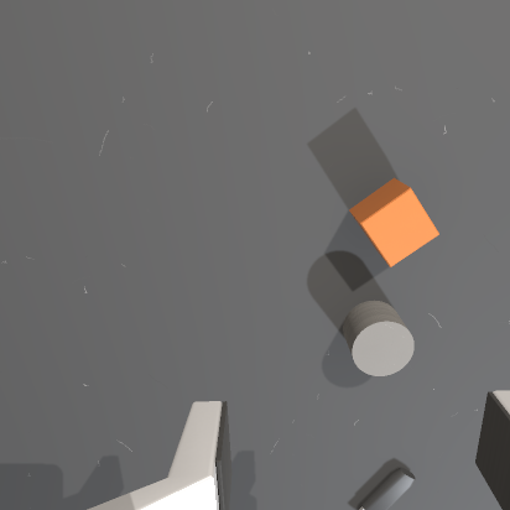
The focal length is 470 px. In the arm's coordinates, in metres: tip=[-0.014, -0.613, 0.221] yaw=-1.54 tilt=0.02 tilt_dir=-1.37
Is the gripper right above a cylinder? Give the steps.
Cylinder: pixel (378, 338)
Spot straight below the gripper: (301, 255)
Gap right in the picture ≈ 0.039 m
Gap up in the picture ≈ -0.039 m
Picture right, in the arm's axes = (cos(yaw), sin(yaw)) = (cos(-1.54), sin(-1.54)) = (0.031, -1.000)
Picture up, in the arm's axes = (-sin(yaw), cos(yaw)) = (1.000, 0.031)
Move = gap right · picture right + gap up · picture up = 0.039 · (0.031, -1.000) + (-0.039) · (1.000, 0.031) = (-0.038, -0.040) m
New position = tip + move = (-0.014, -0.613) + (-0.038, -0.040) = (-0.052, -0.653) m
Distance to move = √((-0.038)² + (-0.040)²) = 0.055 m
Lined up (within 0.02 m)? 0.055 ≥ 0.02, so no
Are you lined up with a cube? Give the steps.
Cube: pixel (394, 222)
Spot straight below the gripper: (301, 255)
Gap right in the picture ≈ 0.043 m
Gap up in the picture ≈ 0.026 m
Picture right, in the arm's axes = (cos(yaw), sin(yaw)) = (cos(-1.54), sin(-1.54)) = (0.031, -1.000)
Picture up, in the arm's axes = (-sin(yaw), cos(yaw)) = (1.000, 0.031)
Move = gap right · picture right + gap up · picture up = 0.043 · (0.031, -1.000) + 0.026 · (1.000, 0.031) = (0.027, -0.042) m
New position = tip + move = (-0.014, -0.613) + (0.027, -0.042) = (0.013, -0.655) m
Distance to move = √(0.027² + (-0.042)²) = 0.050 m
Lined up (within 0.02 m)? 0.050 ≥ 0.02, so no
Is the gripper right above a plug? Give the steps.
Plug: pixel (385, 495)
Spot straight below the gripper: (301, 255)
Gap right in the picture ≈ 0.058 m
Gap up in the picture ≈ -0.171 m
Picture right, in the arm's axes = (cos(yaw), sin(yaw)) = (cos(-1.54), sin(-1.54)) = (0.031, -1.000)
Picture up, in the arm's axes = (-sin(yaw), cos(yaw)) = (1.000, 0.031)
Move = gap right · picture right + gap up · picture up = 0.058 · (0.031, -1.000) + (-0.171) · (1.000, 0.031) = (-0.169, -0.063) m
New position = tip + move = (-0.014, -0.613) + (-0.169, -0.063) = (-0.183, -0.676) m
Distance to move = √((-0.169)² + (-0.063)²) = 0.180 m
Lined up (within 0.02 m)? 0.180 ≥ 0.02, so no
